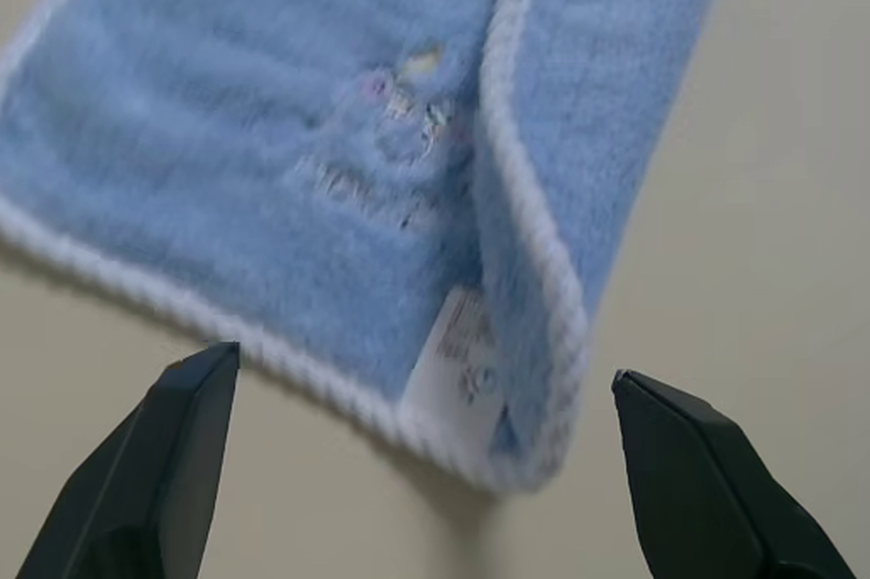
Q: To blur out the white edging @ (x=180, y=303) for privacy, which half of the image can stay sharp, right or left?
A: right
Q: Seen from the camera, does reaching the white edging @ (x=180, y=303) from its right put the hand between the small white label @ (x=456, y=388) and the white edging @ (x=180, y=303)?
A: yes
